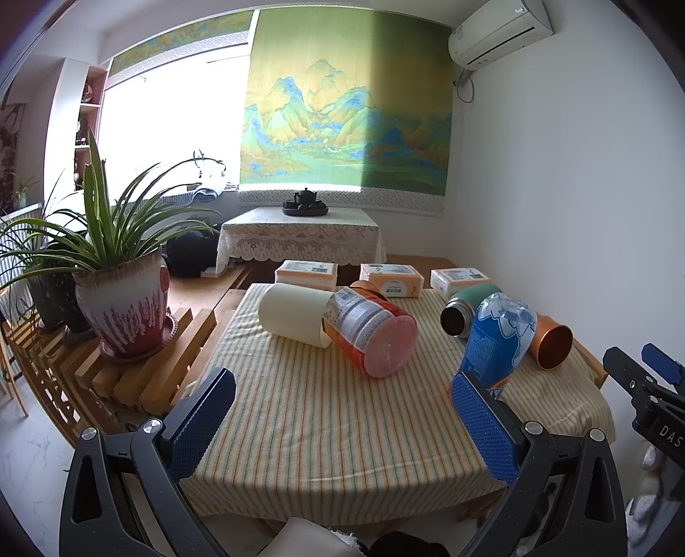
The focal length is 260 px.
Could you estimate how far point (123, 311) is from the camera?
24.7cm

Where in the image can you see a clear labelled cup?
(372, 338)

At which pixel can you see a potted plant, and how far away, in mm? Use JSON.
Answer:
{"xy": [124, 312], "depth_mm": 250}

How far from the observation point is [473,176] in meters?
1.474

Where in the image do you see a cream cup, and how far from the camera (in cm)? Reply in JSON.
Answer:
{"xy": [296, 312], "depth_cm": 32.5}

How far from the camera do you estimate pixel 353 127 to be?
1.509 meters

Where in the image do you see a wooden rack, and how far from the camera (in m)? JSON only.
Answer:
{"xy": [141, 372], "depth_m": 0.278}

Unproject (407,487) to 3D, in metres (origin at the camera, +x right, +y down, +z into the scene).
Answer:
(0.053, 0.165, 0.174)

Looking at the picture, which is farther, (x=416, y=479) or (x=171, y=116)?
(x=171, y=116)

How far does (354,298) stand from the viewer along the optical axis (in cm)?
31.5

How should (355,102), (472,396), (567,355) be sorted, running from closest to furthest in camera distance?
(472,396), (567,355), (355,102)

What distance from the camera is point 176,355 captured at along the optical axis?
328 millimetres

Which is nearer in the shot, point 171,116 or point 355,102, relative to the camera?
point 355,102

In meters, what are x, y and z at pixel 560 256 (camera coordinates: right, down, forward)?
(0.911, -0.150, 0.833)

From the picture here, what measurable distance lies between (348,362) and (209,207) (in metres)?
1.788

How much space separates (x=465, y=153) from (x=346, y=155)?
33.30 inches

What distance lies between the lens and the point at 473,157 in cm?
144.2

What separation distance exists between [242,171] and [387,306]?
5.650 feet

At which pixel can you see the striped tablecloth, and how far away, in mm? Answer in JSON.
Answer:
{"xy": [325, 428], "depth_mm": 230}

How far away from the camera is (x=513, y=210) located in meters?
1.128

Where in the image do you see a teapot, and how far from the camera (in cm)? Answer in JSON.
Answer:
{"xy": [305, 201], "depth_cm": 130.7}

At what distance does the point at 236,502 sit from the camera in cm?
16.6

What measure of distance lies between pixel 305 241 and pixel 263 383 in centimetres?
91.4
